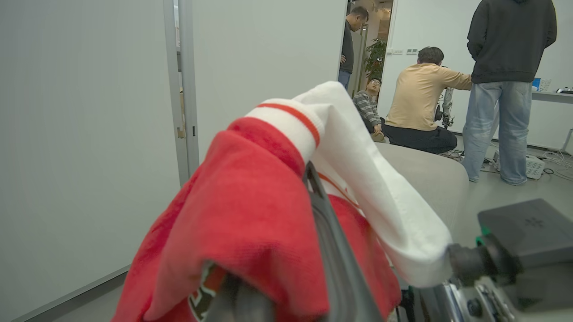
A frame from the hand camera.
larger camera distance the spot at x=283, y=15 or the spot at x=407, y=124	the spot at x=407, y=124
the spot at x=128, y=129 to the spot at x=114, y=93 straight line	4.0 inches
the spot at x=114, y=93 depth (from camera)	22.0 inches
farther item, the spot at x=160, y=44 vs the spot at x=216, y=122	the spot at x=216, y=122
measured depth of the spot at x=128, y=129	23.7 inches
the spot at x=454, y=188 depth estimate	30.0 inches
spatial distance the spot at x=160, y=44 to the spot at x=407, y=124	72.2 inches
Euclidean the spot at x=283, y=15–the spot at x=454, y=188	37.4 inches
